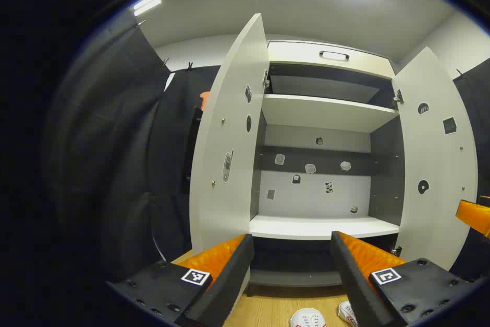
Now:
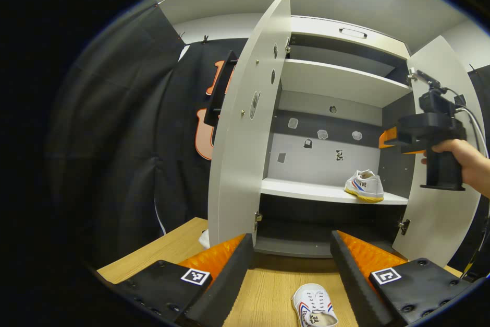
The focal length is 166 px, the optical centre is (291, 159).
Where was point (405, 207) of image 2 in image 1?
[396, 235]
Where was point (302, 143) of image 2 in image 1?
[290, 179]
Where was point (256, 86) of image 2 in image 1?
[224, 149]
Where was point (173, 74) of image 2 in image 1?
[160, 106]
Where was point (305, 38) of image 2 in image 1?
[285, 67]
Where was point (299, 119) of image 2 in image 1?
[286, 154]
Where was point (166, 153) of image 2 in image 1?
[158, 187]
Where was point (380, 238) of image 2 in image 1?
hidden
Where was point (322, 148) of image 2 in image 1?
[311, 181]
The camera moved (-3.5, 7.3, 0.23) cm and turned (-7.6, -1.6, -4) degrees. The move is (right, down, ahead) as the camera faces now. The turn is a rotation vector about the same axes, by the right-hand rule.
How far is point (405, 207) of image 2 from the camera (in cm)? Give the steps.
In image 1: (396, 235)
Lens distortion: too large to triangulate
Depth by eye ≈ 42.8 cm
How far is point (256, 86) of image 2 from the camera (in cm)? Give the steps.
In image 1: (224, 149)
Lens distortion: too large to triangulate
Depth by eye ≈ 24.7 cm
